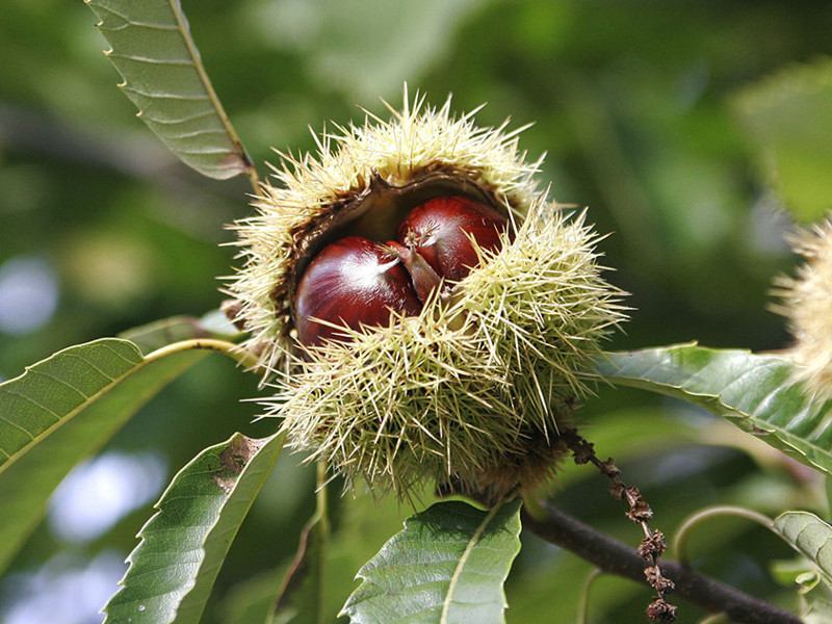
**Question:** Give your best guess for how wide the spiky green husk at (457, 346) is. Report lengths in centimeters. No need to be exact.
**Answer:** 8 centimeters

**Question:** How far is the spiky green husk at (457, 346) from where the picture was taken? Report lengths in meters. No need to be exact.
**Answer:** 0.24 meters

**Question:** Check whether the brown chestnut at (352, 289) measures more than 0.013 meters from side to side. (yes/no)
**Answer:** yes

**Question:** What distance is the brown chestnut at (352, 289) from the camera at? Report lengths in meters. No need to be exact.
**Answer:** 0.26 meters

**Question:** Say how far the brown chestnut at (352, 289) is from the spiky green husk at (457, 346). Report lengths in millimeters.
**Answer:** 28 millimeters

